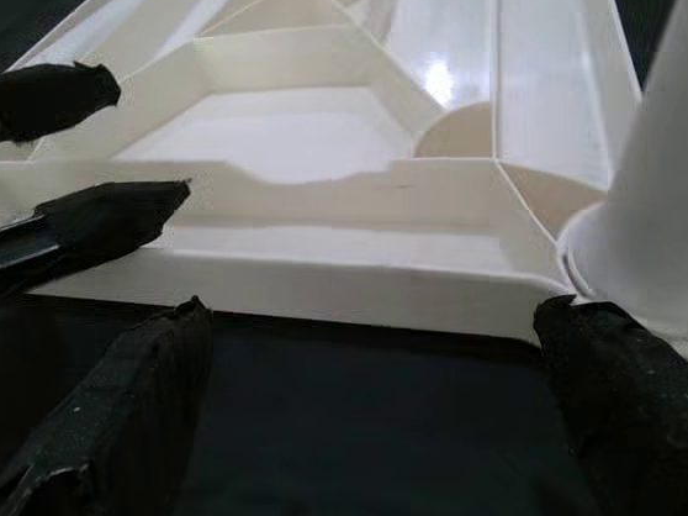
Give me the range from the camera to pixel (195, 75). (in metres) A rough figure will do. 0.31 m
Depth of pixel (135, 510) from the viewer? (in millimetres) 65 mm
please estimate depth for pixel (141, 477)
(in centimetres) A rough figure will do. 7 cm
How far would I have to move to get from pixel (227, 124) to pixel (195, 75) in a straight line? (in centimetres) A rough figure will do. 4 cm
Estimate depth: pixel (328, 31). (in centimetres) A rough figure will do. 28 cm
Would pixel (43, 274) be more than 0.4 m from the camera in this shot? No
